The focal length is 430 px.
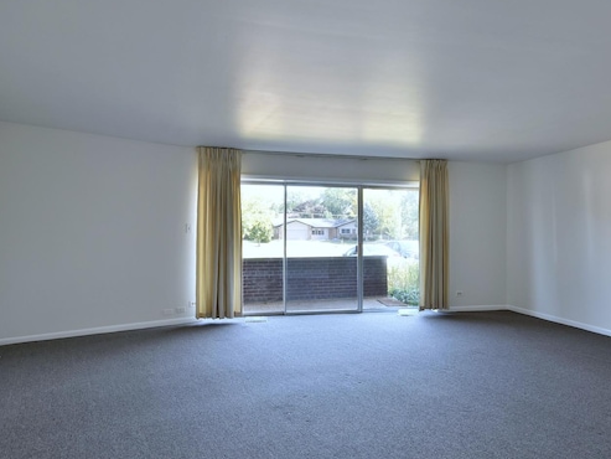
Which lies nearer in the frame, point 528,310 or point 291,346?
point 291,346

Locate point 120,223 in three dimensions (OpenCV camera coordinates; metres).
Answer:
(-2.45, -0.07, 5.70)

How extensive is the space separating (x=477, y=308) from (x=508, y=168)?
2.49 m

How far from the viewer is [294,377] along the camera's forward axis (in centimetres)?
400

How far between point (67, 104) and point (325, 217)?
12.8 feet

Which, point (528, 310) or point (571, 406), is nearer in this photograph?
point (571, 406)

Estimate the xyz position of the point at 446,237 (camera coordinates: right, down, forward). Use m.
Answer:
(2.33, 0.13, 7.02)

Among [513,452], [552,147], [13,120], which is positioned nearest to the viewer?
[513,452]

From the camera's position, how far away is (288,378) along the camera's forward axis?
156 inches

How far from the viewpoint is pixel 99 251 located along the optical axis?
555cm

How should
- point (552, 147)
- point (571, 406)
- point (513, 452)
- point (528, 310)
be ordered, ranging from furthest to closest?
point (528, 310) → point (552, 147) → point (571, 406) → point (513, 452)

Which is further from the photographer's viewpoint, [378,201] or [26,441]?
[378,201]

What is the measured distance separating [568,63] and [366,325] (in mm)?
4134

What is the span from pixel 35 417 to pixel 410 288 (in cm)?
558

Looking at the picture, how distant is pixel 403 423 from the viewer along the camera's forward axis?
304 cm

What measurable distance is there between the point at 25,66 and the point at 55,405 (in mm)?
2611

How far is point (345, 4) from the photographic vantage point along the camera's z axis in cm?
229

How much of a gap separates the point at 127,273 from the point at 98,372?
74.0 inches

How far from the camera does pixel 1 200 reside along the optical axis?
495 centimetres

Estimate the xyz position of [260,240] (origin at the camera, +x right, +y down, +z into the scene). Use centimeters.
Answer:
(-69, 16, 659)

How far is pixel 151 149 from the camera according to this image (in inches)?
233

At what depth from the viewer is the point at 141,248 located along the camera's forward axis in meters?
5.83

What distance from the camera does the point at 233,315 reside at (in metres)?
6.17
